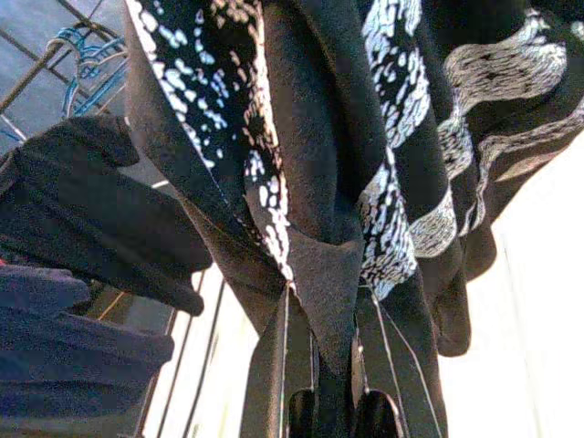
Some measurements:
Pixel (393, 396) lies at roughly 6.6 cm from the camera.
Along the camera's viewing axis, pixel (349, 297) is 7.7 cm out.
The distance of pixel (340, 210) from pixel (259, 267) is about 4.4 cm.
Pixel (268, 364) lies at roughly 7.1 cm from the camera.
The distance of pixel (349, 297) from pixel (234, 171) is about 4.0 cm.
Of the pair pixel (340, 210) and pixel (259, 267), the one farther out is pixel (259, 267).
